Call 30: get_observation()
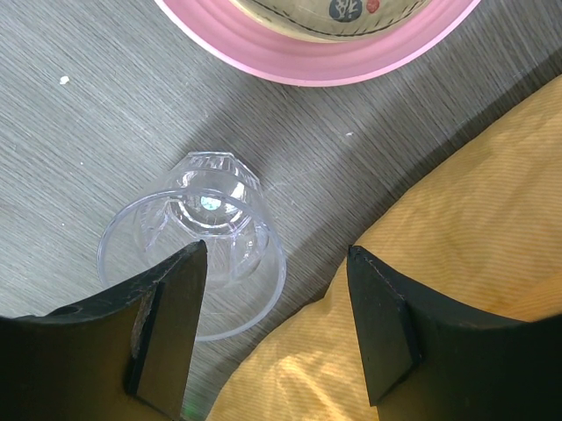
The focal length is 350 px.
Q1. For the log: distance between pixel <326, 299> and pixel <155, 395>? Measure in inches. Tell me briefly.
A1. 5.9 inches or so.

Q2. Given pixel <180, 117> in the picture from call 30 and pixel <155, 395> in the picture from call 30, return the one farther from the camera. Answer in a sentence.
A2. I'd go with pixel <180, 117> in the picture from call 30.

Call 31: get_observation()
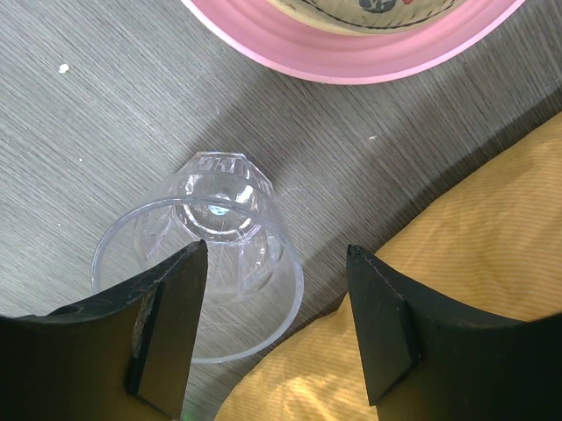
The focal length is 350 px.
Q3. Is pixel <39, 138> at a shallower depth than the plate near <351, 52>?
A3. Nope

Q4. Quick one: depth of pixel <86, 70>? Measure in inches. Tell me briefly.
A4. 7.1 inches, roughly.

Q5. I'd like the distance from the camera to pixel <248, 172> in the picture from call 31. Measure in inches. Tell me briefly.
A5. Roughly 7.8 inches.

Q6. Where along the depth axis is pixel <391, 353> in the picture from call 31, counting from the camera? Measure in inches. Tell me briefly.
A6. Somewhere near 3.5 inches.

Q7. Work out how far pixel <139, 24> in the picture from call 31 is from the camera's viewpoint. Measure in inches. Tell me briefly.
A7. 6.8 inches from the camera.

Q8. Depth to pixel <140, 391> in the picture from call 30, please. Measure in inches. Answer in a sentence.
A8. It's about 3.1 inches away.

